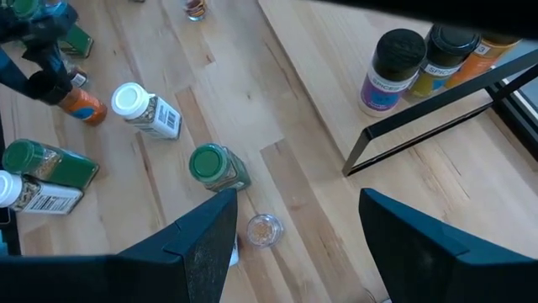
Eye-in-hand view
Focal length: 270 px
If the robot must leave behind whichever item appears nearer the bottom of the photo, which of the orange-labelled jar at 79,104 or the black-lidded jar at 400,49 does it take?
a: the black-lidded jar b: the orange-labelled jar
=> a: the black-lidded jar
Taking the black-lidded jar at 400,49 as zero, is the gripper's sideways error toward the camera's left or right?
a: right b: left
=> b: left
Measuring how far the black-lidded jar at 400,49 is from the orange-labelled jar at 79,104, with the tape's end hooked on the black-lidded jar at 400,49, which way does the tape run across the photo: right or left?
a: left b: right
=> a: left
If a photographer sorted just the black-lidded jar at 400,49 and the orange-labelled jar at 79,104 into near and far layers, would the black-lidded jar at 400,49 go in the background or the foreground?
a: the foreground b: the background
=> a: the foreground
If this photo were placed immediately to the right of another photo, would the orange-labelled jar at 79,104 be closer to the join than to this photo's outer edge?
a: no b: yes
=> b: yes
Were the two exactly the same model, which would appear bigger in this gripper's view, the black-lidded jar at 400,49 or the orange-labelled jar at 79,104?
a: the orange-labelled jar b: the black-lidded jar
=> b: the black-lidded jar
